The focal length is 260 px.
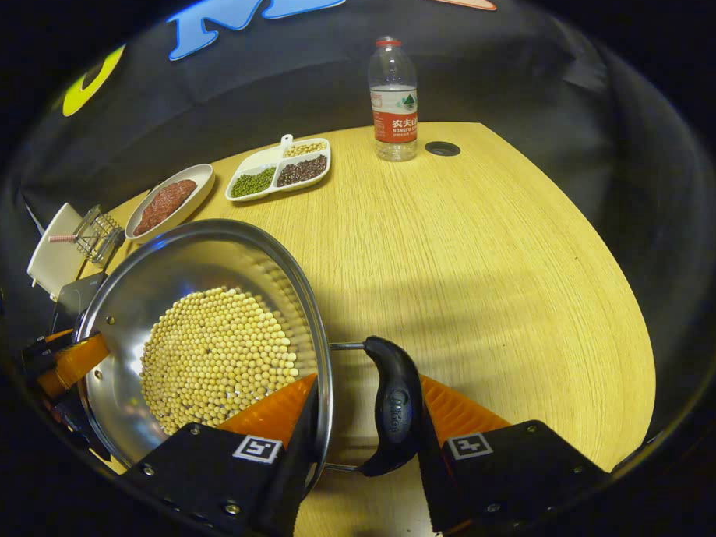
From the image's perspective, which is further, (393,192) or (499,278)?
(393,192)

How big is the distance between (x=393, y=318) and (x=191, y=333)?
175 millimetres

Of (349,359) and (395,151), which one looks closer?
(349,359)

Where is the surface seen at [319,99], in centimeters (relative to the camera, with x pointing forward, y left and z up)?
(36.3, 7.3, 36.0)

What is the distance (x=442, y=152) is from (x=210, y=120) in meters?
0.458

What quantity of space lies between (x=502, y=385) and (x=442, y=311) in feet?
0.246

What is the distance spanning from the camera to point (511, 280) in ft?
0.567

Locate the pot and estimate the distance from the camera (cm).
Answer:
(171, 277), 19.0 cm

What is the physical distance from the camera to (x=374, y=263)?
0.668 feet

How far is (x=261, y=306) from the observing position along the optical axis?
0.187 meters

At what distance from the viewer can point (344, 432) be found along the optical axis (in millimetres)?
129

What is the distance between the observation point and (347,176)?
0.297m

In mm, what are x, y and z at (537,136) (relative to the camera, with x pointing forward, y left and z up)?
(382, -408, 346)

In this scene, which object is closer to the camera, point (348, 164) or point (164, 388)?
point (164, 388)

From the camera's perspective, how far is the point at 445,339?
15.5 centimetres

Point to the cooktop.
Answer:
(79, 294)

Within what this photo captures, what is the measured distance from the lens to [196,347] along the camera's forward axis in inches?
6.71

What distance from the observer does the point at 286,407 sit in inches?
3.79

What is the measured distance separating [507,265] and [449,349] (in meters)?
0.096
